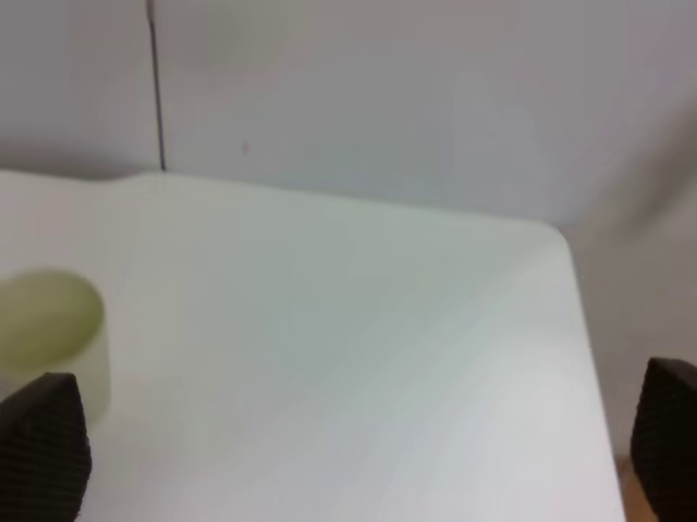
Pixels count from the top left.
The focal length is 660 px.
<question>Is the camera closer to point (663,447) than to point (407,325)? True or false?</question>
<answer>true</answer>
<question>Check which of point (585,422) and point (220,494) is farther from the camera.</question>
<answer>point (585,422)</answer>
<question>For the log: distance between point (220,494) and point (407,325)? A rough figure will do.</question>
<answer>217 mm</answer>
